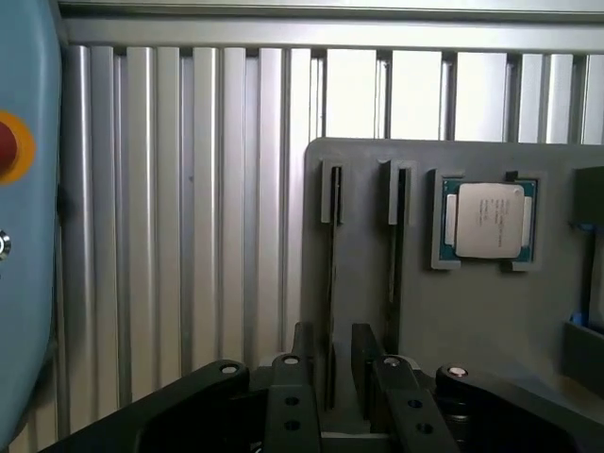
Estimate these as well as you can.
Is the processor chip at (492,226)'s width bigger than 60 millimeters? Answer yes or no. no
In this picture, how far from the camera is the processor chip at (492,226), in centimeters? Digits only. 21
